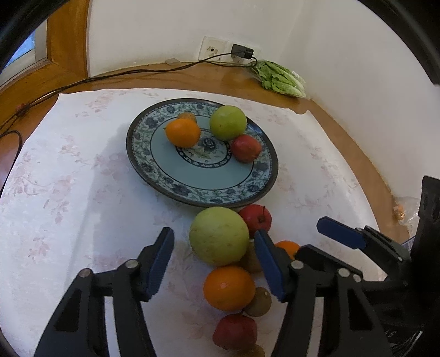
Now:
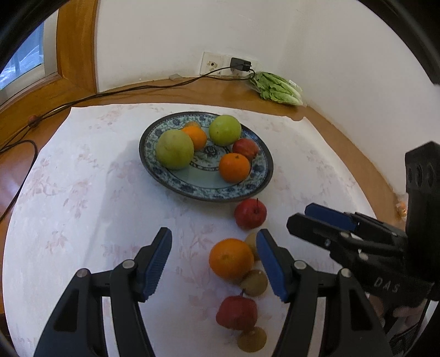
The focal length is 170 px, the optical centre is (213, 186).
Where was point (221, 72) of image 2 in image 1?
[221, 58]
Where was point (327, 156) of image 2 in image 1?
[331, 155]
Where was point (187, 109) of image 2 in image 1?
[184, 96]
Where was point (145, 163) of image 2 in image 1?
[133, 158]
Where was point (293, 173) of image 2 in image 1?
[297, 172]
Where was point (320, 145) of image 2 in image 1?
[324, 142]
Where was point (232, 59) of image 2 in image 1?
[234, 45]
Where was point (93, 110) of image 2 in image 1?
[81, 96]
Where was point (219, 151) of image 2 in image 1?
[217, 145]
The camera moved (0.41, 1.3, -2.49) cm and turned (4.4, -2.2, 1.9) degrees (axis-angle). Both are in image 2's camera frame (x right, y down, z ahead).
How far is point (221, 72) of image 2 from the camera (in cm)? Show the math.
Match in image 1: (221, 58)
Lens distortion: too large to triangulate
Depth: about 50.5 cm
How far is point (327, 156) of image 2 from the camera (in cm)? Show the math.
Match in image 1: (331, 155)
Lens distortion: too large to triangulate
Depth: about 30.4 cm
